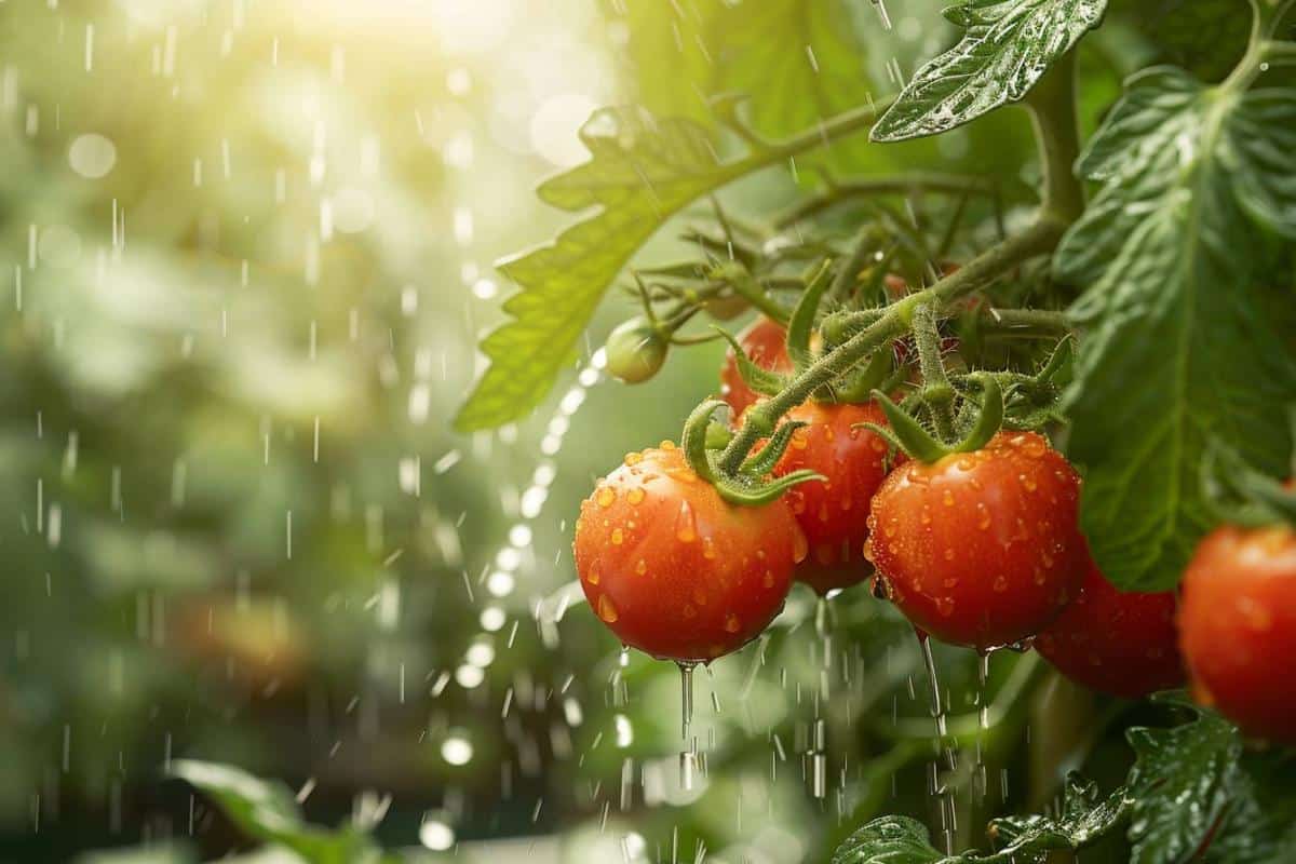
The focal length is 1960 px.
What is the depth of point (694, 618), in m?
0.398
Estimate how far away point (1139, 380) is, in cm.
31.7
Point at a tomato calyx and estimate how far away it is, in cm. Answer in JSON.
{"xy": [751, 467], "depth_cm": 40.7}
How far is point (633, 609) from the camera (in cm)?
40.0
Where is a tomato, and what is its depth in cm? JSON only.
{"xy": [682, 558], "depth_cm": 39.8}
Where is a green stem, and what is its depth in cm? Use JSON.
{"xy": [893, 326], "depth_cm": 39.5}
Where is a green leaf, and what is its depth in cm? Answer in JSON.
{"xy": [588, 251], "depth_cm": 48.6}
